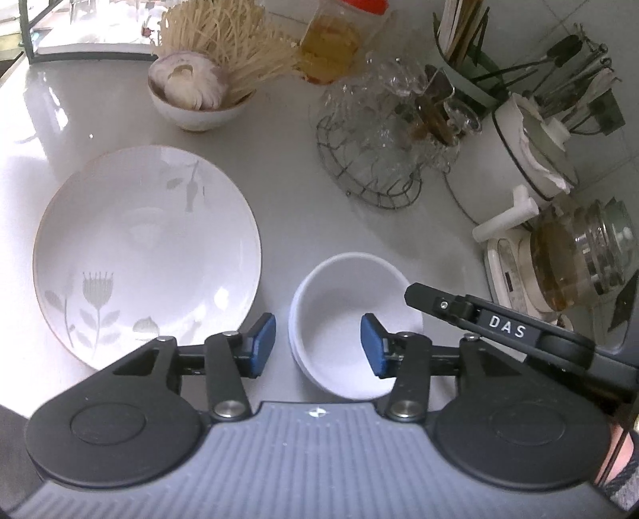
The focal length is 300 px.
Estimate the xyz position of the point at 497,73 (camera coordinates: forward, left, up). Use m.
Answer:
(0.332, -0.263, 0.263)

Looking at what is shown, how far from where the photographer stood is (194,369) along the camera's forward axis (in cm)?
9.2

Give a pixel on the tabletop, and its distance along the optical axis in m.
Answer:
(288, 192), 0.323 m

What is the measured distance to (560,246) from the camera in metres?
0.355

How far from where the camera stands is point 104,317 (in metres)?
0.182

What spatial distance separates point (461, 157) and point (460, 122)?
0.124 metres

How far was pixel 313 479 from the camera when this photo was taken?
41mm

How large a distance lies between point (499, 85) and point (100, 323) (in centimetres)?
64.0

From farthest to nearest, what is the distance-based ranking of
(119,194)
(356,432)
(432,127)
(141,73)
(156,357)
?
1. (141,73)
2. (432,127)
3. (119,194)
4. (156,357)
5. (356,432)

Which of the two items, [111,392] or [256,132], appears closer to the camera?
[111,392]

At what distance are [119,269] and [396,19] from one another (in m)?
0.499

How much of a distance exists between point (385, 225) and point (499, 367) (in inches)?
11.70

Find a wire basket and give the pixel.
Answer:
[372,160]

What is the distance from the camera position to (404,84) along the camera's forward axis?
0.268m

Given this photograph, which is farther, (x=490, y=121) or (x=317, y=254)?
(x=490, y=121)

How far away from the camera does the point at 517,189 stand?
0.355 metres

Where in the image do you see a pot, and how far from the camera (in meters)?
(519,160), 0.336 meters

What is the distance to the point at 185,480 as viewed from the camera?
3.6cm

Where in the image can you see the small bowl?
[352, 323]

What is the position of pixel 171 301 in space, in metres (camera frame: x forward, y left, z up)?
(0.223, 0.122, -0.041)

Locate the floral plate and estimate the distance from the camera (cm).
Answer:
(148, 252), 22.7 cm

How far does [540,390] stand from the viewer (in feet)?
0.181
